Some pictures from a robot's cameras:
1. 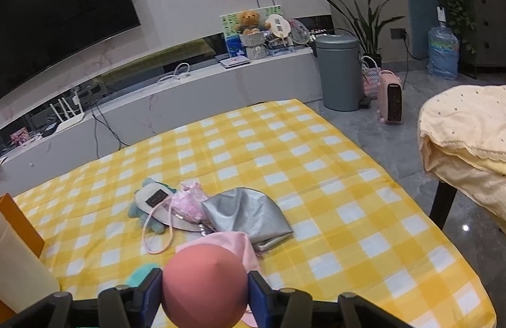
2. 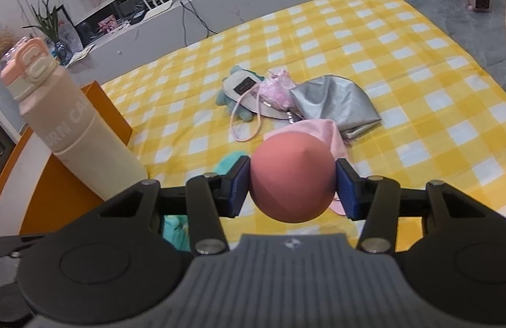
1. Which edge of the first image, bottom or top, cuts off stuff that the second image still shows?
Bottom
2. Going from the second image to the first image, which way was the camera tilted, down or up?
Up
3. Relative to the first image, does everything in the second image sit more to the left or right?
Right
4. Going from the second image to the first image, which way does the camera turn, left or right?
Right
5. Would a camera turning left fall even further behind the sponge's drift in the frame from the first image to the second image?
Yes
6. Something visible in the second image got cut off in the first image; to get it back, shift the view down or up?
Down
